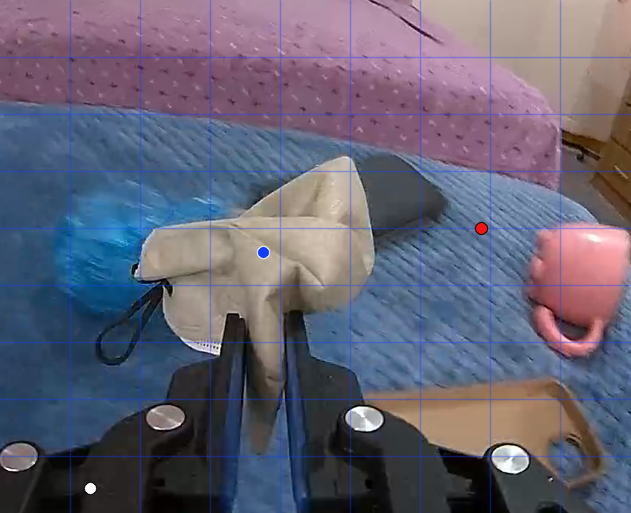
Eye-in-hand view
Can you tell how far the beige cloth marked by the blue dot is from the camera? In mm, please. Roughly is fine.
The camera is 123 millimetres from the beige cloth marked by the blue dot.
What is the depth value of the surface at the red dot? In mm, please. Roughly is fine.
About 393 millimetres.
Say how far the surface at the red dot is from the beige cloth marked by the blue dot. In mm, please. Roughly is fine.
313 millimetres or so.
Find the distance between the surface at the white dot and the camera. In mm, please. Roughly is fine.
That's 57 millimetres.
